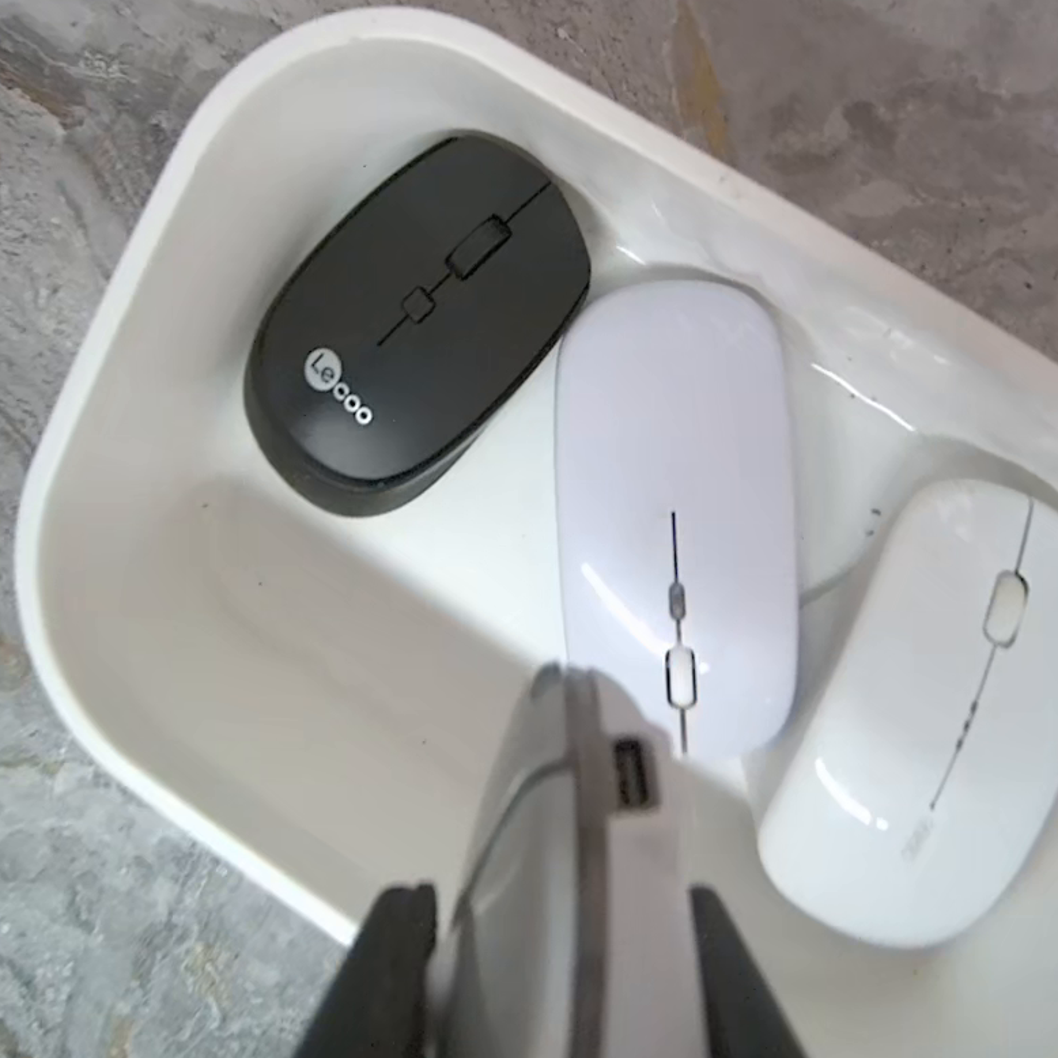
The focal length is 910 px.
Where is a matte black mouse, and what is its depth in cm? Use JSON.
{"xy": [431, 298], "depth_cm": 21.8}
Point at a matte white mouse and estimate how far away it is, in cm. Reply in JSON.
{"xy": [939, 735], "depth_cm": 20.7}
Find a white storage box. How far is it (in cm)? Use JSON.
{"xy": [286, 660], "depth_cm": 24.7}
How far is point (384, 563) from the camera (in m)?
0.254
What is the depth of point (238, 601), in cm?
25.4
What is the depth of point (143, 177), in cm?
25.8
